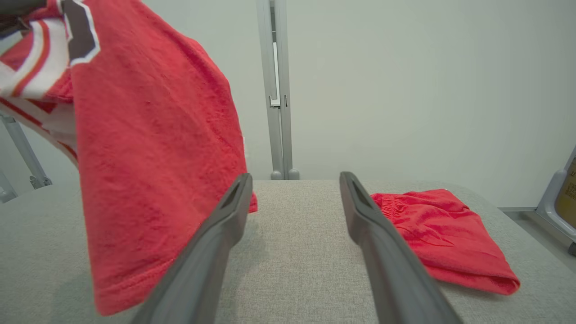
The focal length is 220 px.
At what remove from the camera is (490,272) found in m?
0.205

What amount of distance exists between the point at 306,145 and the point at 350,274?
480 millimetres

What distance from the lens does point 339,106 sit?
630 millimetres

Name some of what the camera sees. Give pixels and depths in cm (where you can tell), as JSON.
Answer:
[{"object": "red drape", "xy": [148, 171]}, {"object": "grey post", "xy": [284, 132], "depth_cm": 67.7}]

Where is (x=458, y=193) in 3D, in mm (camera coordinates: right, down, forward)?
(313, 60, 399)

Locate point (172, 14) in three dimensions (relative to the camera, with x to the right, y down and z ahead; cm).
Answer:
(-28.8, -36.8, 54.3)

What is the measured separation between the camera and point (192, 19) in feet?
1.800

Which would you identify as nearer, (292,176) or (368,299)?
(368,299)

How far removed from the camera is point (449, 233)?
0.254 meters

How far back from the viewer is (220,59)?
59.0cm

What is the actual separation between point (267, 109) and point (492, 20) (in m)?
0.577

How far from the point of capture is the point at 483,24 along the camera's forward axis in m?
0.483

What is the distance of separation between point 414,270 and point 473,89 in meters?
0.703

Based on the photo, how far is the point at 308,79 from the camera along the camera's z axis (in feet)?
1.994

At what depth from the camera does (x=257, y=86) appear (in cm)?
61.6

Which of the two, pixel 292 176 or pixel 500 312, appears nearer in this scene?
pixel 500 312

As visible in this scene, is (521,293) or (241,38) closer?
(521,293)

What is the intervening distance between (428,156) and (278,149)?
451 millimetres
